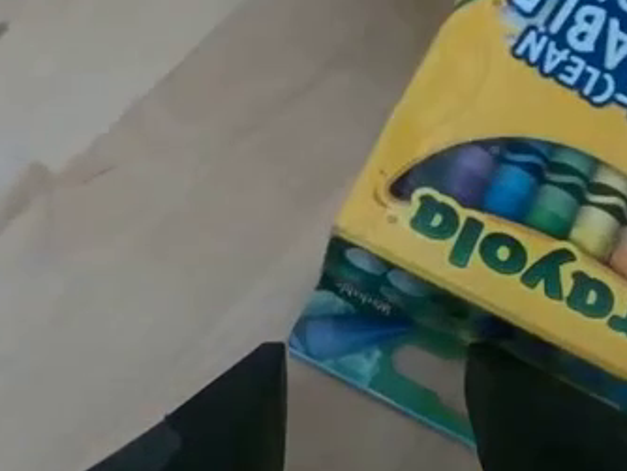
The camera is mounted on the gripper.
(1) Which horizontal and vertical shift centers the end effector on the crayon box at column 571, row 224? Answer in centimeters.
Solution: right 3.2 centimetres / up 2.7 centimetres
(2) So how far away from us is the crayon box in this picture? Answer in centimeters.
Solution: 10.4 centimetres
